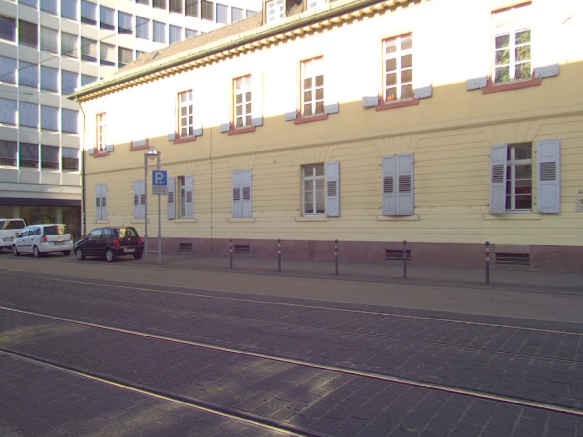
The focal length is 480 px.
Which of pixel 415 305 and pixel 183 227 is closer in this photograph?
pixel 415 305

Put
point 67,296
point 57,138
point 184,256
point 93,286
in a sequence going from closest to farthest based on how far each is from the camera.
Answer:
point 67,296 → point 93,286 → point 184,256 → point 57,138

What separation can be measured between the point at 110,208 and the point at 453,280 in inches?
778

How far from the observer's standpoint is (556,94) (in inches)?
567

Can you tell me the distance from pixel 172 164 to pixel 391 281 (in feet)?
46.4

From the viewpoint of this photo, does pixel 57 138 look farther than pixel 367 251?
Yes

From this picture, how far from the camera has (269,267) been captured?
16.6m

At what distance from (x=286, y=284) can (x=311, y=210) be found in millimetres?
7699

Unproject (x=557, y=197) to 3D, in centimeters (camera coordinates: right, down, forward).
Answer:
(740, -57, 1433)

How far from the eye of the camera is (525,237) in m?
14.8

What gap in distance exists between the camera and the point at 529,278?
12991 millimetres

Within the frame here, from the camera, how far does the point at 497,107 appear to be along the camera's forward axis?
15.2m

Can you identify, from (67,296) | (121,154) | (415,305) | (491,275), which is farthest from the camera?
(121,154)

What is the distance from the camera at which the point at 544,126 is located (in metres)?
14.5

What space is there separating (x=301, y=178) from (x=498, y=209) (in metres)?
7.23

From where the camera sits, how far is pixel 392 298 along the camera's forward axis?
9.82m

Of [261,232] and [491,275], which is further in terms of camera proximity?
[261,232]

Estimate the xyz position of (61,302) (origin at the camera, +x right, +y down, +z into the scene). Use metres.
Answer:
(-4.24, 1.51, 8.59)

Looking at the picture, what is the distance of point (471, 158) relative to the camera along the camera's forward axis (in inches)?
616

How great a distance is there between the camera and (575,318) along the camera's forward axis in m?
7.70

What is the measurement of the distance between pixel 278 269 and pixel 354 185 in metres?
4.27

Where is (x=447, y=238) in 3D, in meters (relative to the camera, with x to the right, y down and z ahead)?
(4.96, 0.61, 16.03)

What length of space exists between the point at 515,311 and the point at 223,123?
51.3 ft
